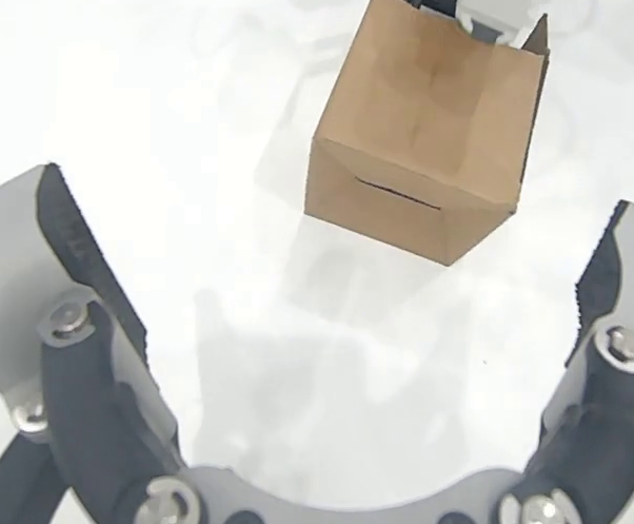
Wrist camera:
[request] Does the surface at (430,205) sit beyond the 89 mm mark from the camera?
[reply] yes
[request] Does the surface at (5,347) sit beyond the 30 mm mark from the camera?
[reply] yes
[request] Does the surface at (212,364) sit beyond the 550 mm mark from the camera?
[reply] no
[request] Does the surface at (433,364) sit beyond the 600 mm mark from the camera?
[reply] no
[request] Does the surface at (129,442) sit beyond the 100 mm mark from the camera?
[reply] no
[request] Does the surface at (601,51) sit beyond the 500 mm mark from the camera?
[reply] no
